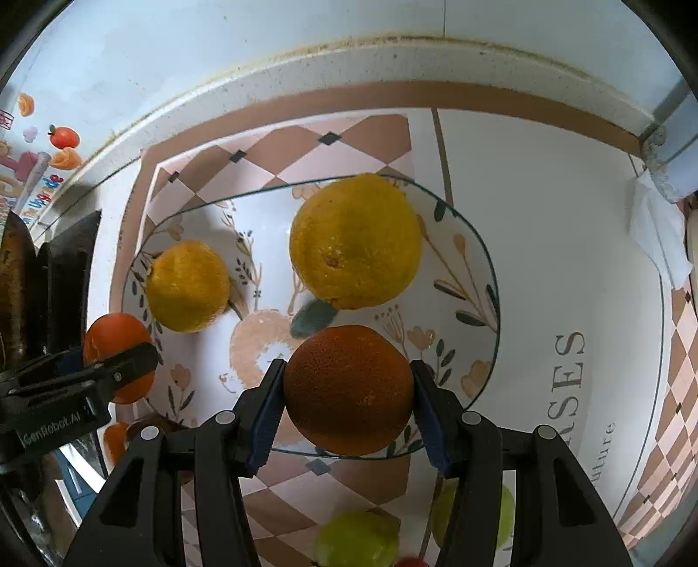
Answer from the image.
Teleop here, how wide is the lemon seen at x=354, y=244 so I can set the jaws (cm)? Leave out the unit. 5.6
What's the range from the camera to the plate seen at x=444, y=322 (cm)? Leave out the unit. 14.0
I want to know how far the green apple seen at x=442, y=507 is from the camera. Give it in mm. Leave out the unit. 111
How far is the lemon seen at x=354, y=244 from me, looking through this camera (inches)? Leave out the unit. 3.8
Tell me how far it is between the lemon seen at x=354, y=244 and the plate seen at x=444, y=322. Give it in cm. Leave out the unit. 7.3
